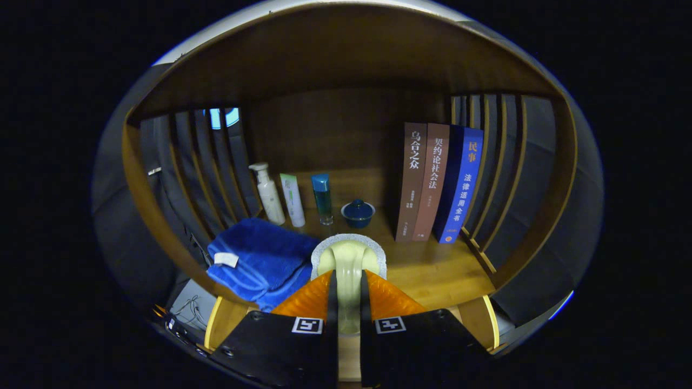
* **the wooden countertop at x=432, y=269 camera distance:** 11 in.
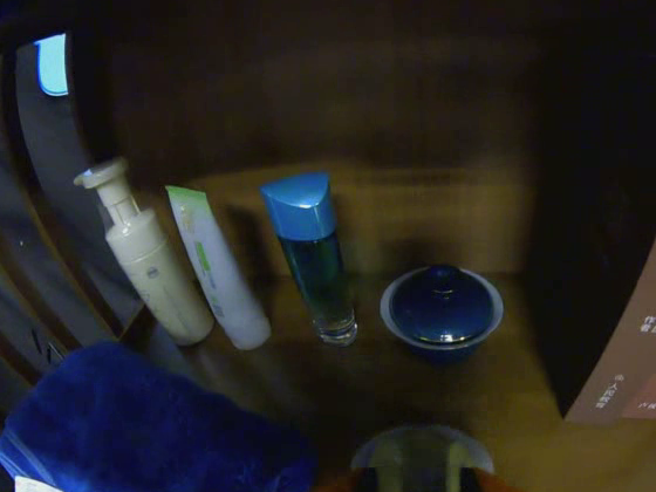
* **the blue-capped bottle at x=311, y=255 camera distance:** 9 in.
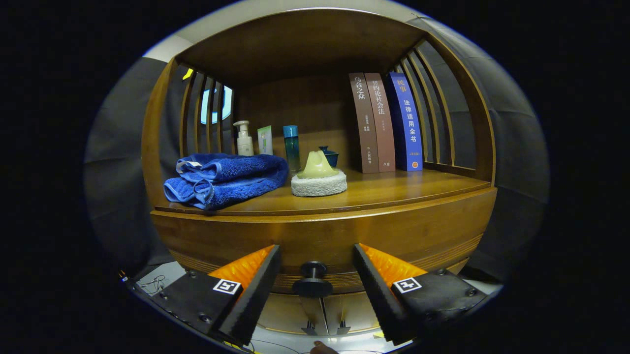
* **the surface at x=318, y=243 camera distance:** 5 in.
